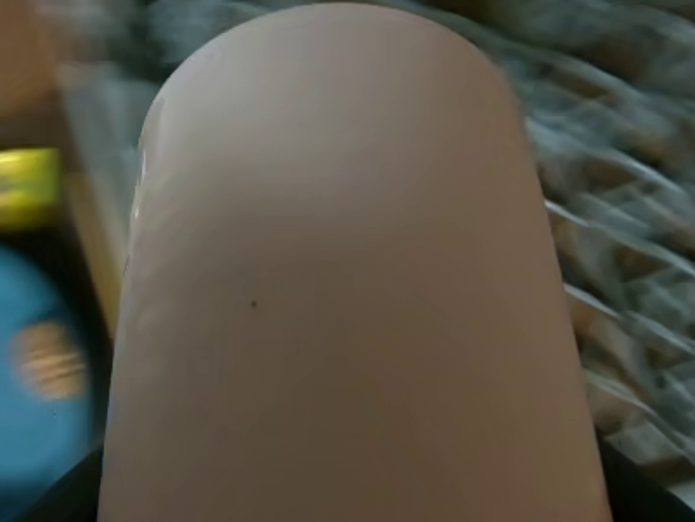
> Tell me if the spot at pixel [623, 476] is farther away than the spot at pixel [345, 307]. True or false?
True.
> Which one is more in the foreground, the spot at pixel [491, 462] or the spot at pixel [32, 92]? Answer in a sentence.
Of the spot at pixel [491, 462] and the spot at pixel [32, 92], the shallower in depth is the spot at pixel [491, 462].
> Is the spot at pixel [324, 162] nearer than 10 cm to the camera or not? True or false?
True.
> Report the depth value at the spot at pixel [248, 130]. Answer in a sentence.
From the viewpoint of this photo, the spot at pixel [248, 130] is 7.2 cm away.
